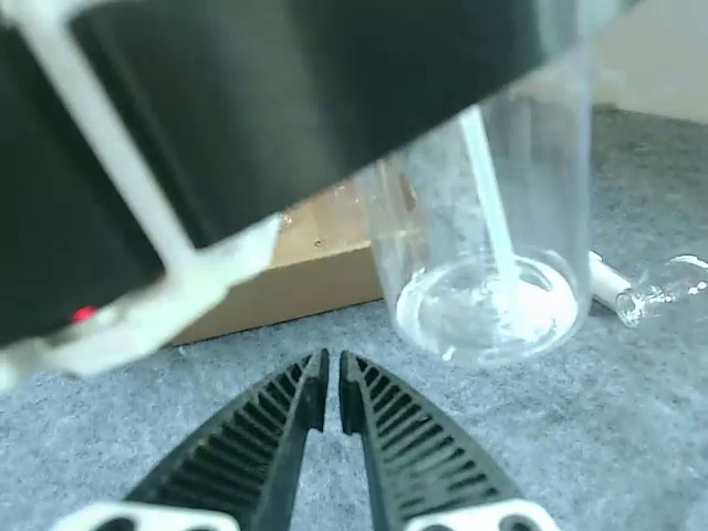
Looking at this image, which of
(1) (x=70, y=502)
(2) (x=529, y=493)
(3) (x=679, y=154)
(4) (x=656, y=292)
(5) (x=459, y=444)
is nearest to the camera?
(5) (x=459, y=444)

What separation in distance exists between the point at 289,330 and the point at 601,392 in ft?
0.523

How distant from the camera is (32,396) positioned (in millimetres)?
266

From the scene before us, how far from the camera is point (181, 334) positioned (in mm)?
275

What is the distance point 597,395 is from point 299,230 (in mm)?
217

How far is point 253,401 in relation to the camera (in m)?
0.104

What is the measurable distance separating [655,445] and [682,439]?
11 mm

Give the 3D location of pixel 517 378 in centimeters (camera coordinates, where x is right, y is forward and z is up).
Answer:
(7.1, 23.4, -5.3)

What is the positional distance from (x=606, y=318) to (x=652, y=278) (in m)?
0.041

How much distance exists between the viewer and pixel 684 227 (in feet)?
0.980

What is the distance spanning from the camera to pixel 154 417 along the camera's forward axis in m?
0.246

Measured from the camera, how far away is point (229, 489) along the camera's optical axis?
8.3 cm

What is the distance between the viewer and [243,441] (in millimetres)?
94

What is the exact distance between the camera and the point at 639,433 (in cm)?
20.5

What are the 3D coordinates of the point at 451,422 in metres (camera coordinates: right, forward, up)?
(0.017, 0.098, -0.031)

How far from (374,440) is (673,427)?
169mm

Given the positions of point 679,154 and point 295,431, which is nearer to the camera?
point 295,431

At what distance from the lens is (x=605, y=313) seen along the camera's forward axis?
0.256 metres

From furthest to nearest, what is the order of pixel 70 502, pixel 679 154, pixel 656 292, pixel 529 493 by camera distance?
pixel 679 154 > pixel 656 292 > pixel 70 502 > pixel 529 493

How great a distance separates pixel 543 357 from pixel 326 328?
114mm

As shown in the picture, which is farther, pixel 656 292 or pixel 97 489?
pixel 656 292

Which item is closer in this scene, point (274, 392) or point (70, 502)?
point (274, 392)

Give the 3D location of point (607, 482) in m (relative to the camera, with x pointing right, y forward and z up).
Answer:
(0.093, 0.192, -0.083)
